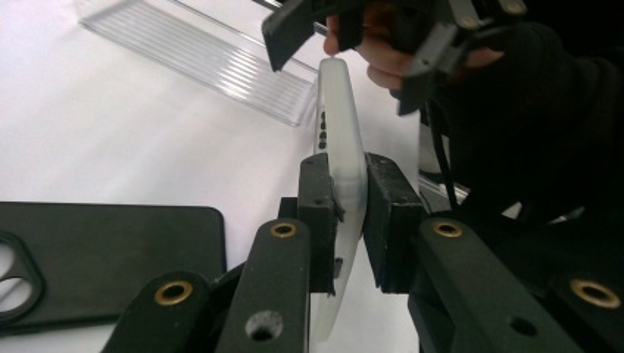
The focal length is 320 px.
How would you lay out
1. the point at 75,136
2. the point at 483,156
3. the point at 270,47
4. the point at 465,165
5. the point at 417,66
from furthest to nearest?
the point at 465,165, the point at 483,156, the point at 75,136, the point at 270,47, the point at 417,66

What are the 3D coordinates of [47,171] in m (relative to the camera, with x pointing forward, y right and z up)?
(0.223, -0.185, 0.003)

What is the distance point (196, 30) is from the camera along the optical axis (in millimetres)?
387

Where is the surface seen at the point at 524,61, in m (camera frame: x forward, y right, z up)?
(0.255, 0.173, 0.093)

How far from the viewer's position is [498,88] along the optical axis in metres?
0.27

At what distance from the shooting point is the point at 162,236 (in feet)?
0.71

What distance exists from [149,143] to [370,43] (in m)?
0.19

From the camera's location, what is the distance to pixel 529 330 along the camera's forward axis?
1.76 inches

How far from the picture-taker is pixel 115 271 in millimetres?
192

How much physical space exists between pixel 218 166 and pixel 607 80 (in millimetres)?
359

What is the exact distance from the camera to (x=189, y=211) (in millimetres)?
233

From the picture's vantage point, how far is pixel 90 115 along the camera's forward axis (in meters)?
0.26

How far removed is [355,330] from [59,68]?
0.33m

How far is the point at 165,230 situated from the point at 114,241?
0.03 m

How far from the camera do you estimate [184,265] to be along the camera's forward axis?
20.9cm

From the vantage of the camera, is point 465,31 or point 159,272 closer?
point 465,31

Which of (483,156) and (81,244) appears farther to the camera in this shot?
(483,156)
